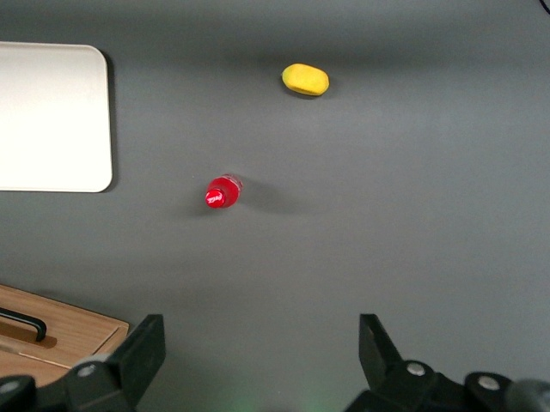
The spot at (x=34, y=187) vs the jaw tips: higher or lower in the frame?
higher

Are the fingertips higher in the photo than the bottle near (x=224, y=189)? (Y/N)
N

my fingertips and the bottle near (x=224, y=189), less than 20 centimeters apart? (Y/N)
N

